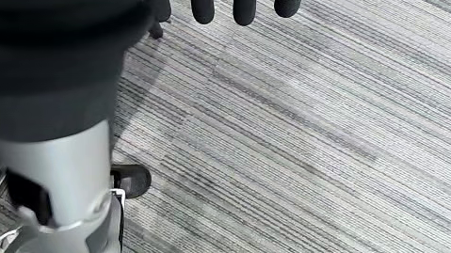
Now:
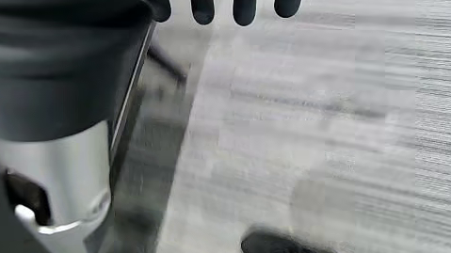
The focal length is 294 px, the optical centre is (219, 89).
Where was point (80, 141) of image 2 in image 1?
on the gripper
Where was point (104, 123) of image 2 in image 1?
on the gripper
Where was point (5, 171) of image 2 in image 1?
on the gripper
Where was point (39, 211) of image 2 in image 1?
on the gripper
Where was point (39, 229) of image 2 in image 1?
on the gripper
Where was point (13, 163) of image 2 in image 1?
on the gripper
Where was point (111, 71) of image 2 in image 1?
on the gripper
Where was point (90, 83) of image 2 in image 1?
on the gripper
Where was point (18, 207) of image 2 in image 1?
on the gripper
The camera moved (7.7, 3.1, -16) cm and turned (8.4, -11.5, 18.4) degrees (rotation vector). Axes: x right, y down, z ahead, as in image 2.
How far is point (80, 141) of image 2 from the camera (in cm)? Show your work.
In image 1: it moves with the camera, so can't triangulate
Estimated depth ≈ 6.7 cm
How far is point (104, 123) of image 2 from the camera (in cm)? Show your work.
In image 1: it moves with the camera, so can't triangulate
Estimated depth ≈ 7.2 cm
